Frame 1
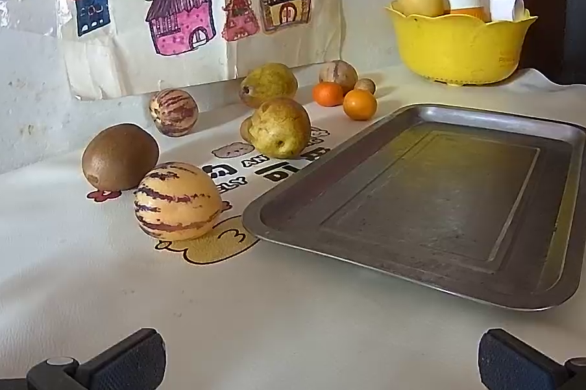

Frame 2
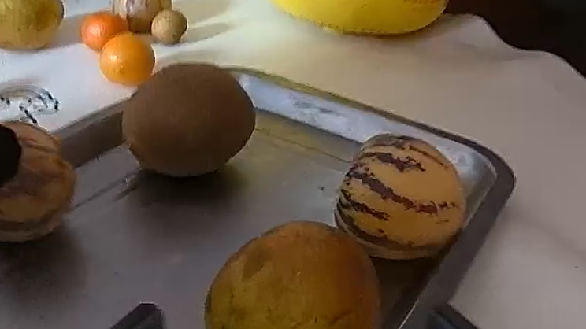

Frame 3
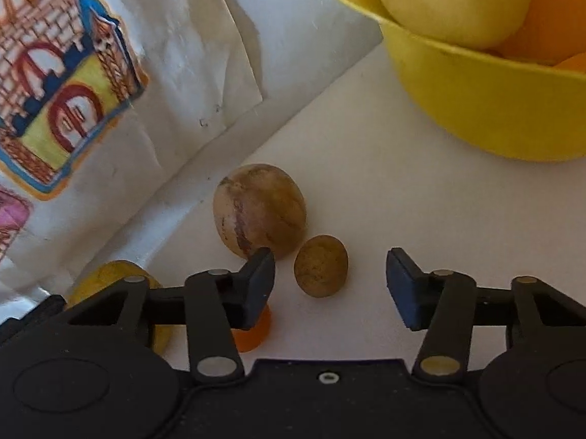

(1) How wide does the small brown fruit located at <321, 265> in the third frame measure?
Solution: Something like 2.6 cm.
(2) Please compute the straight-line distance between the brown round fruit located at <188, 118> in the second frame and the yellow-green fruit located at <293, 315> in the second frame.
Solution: ~13.9 cm
